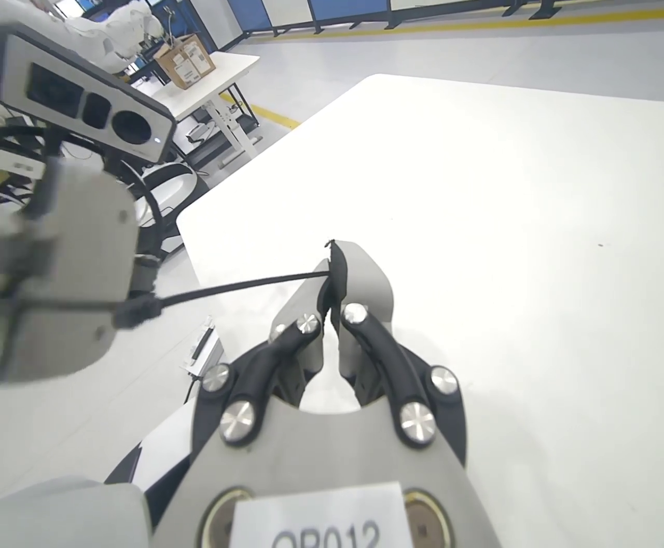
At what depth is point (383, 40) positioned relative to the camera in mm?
2406

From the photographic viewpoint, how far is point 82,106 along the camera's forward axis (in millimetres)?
119

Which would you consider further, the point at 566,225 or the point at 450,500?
the point at 566,225

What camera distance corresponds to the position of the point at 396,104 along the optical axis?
46.7 cm

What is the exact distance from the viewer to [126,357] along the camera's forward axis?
50.81 inches

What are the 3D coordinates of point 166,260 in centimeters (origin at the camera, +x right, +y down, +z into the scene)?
(-118.5, -0.7, 164.6)

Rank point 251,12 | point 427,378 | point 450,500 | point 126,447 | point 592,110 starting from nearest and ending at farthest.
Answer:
point 450,500 → point 427,378 → point 592,110 → point 126,447 → point 251,12

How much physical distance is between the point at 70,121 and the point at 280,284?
0.23 m

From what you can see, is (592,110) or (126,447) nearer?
(592,110)

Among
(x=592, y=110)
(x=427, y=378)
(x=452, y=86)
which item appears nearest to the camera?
(x=427, y=378)

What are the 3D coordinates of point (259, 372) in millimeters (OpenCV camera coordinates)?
(-22, 33, 69)

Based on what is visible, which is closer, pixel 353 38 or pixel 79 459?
pixel 79 459

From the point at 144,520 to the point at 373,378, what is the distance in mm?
443

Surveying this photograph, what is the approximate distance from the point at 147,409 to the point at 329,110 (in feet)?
4.80

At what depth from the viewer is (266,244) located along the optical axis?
0.37m

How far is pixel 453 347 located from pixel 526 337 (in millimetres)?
58

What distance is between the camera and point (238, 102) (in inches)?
91.71

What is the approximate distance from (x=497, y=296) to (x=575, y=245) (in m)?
0.09

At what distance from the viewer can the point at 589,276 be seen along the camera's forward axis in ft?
0.68

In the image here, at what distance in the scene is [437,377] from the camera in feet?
0.23

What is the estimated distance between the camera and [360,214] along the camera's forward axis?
341 mm

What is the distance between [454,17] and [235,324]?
317.5 centimetres

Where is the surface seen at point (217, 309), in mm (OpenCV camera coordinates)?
(-164, 68, 330)
